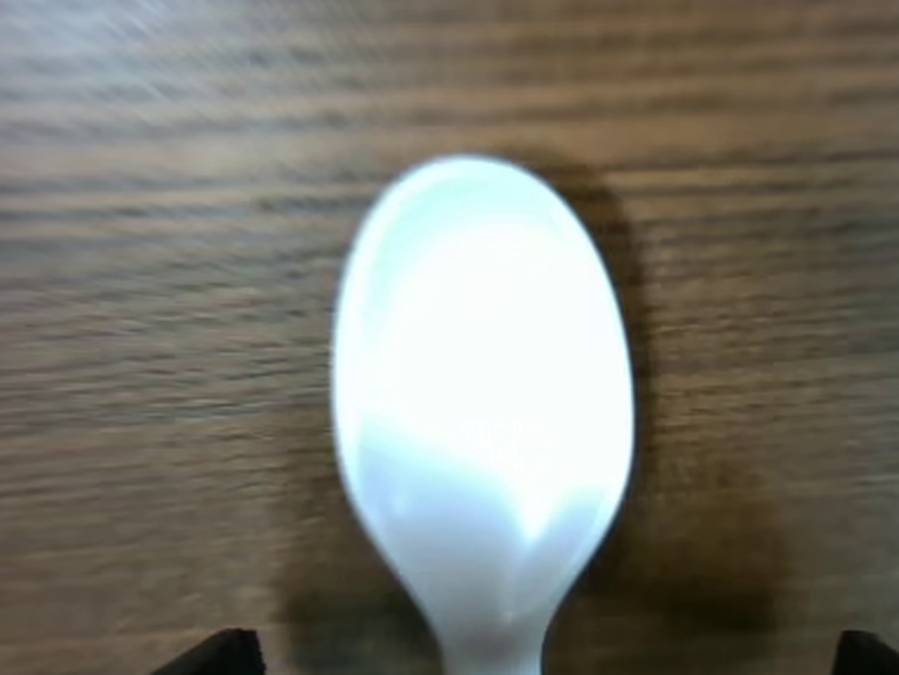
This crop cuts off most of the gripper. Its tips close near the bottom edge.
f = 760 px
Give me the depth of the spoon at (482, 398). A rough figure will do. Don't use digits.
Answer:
Three inches.
